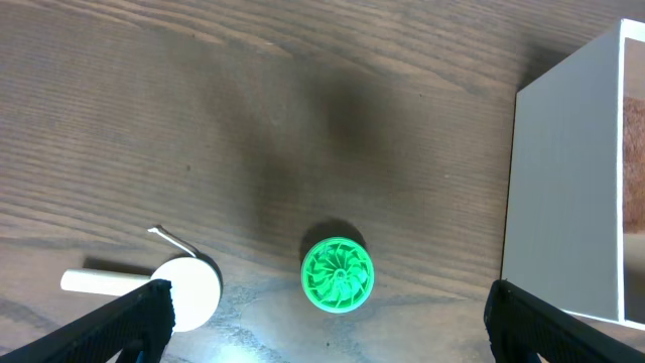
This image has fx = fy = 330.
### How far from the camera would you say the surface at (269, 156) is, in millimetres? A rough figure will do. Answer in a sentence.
Measured from the camera, the surface at (269, 156) is 266 mm away.

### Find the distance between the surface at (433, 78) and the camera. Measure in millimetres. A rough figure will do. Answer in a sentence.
The distance between the lens and the surface at (433, 78) is 298 mm.

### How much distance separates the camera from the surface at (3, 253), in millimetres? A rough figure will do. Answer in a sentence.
The camera sees the surface at (3, 253) at a depth of 232 mm.

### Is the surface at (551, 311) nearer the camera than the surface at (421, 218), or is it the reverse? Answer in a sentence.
Of the surface at (551, 311) and the surface at (421, 218), the one in front from the camera's view is the surface at (551, 311).

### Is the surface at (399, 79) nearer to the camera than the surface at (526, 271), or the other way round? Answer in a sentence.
The nearer to the camera, of the surface at (526, 271) and the surface at (399, 79), is the surface at (526, 271).

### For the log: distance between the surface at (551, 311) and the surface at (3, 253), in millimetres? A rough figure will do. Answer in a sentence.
The surface at (551, 311) and the surface at (3, 253) sit about 323 mm from each other.

